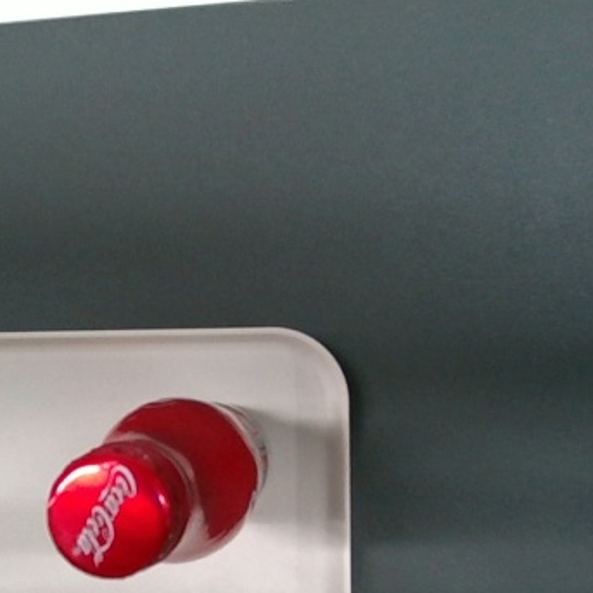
Query: To centre the red cap at [118, 505] by trimming the frame, which side should I trim, right or left?
Result: right
Query: Suppose a robot must pull the red cap at [118, 505], not push it, so it ends up further off-centre in the image. Which side of the red cap at [118, 505] should the gripper hold, right or left?
Result: left
